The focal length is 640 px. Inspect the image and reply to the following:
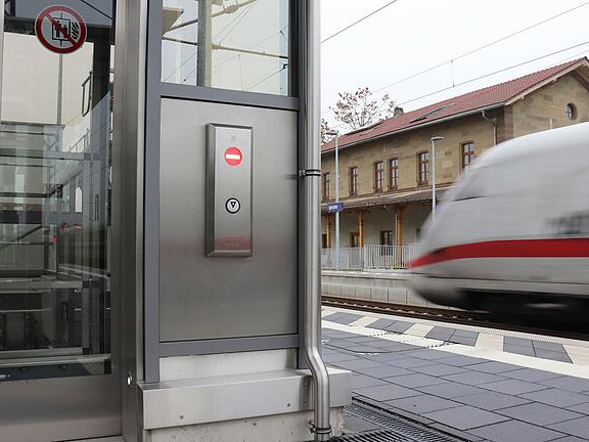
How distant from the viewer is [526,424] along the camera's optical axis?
13.9 ft

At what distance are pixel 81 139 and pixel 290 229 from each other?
4.46 ft

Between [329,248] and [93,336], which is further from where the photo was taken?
[329,248]

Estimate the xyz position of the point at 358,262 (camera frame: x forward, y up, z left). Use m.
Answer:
(22.45, -1.46, -2.26)

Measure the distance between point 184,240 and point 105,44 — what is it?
1327 mm

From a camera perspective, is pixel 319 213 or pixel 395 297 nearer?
pixel 319 213

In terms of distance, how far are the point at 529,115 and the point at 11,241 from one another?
2.75 m

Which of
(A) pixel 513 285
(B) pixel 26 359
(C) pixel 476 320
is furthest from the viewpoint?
(B) pixel 26 359

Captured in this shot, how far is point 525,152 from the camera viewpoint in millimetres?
989

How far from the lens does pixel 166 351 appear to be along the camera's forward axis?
3443mm

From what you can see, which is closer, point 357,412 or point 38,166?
point 38,166

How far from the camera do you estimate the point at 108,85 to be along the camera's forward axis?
3.84m

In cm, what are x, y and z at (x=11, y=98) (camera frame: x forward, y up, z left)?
(358, 69, 159)

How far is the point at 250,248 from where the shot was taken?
368cm

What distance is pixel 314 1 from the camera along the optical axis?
3755 millimetres

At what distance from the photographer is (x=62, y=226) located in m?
3.71

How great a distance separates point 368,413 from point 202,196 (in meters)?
2.09

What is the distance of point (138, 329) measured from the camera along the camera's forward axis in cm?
340

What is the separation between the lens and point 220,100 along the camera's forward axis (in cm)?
366

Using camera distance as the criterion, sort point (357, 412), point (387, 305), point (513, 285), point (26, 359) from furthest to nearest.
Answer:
point (387, 305) > point (357, 412) > point (26, 359) > point (513, 285)

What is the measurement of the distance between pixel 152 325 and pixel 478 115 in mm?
2701

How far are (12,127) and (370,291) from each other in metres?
14.7

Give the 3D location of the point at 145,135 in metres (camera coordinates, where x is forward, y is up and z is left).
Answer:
(3.44, 0.46, 0.80)
